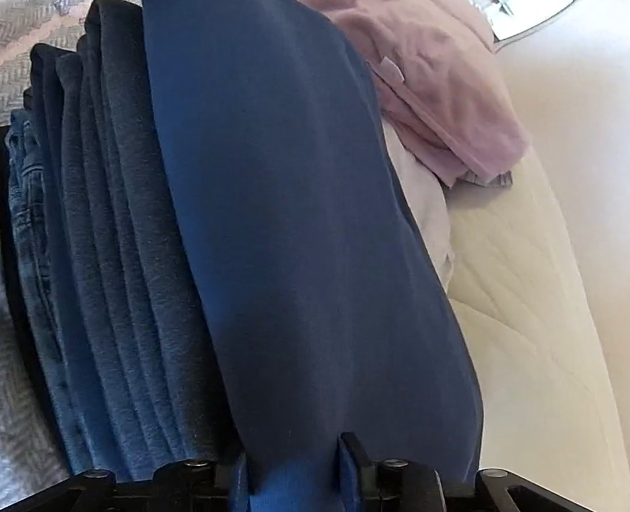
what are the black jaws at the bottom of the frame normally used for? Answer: gripping and holding things
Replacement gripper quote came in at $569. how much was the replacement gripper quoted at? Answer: The replacement gripper was quoted at $569.
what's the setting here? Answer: Looks like an indoor spot with folded clothes piled on soft, fabric-covered surfaces.
Estimate the distance from the camera to the pink garment at (x=430, y=66). Reply in plain English. Answer: 587mm or so.
Which is closer to the camera if you compare the spot at pixel (x=30, y=345) and the spot at pixel (x=398, y=110)? Reply in plain English. Answer: The spot at pixel (x=30, y=345) is nearer the lens.
what is distance between the spot at pixel (x=427, y=486) and the spot at pixel (x=499, y=159)
Reply in plain English. Answer: Roughly 620mm in a straight line.
How much distance lies between the spot at pixel (x=613, y=472) and the pink garment at (x=430, y=66), point to point? Reply in plain English. Answer: About 557mm apart.
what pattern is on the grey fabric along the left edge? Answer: woven zigzag, like herringbone
